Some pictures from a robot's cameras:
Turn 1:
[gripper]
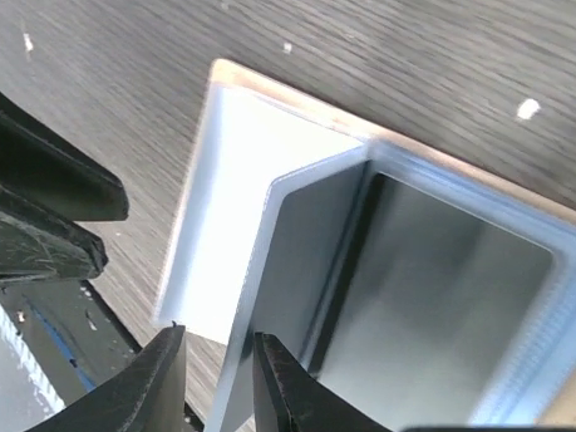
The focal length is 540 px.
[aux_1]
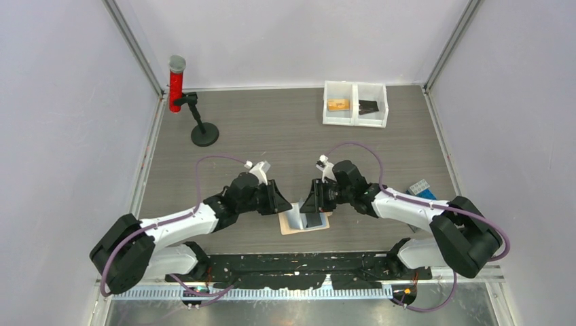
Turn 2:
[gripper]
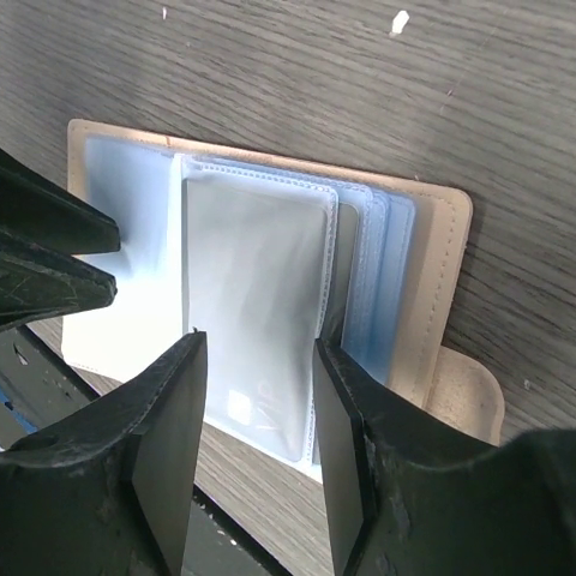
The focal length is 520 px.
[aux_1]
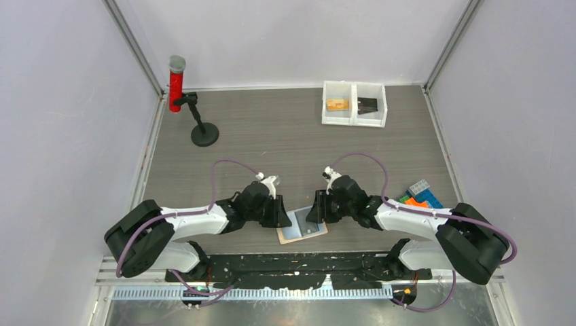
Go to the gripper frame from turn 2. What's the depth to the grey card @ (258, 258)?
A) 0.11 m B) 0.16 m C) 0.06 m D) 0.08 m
B
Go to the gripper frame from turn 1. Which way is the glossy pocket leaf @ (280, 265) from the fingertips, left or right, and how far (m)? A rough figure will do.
0.02 m to the right
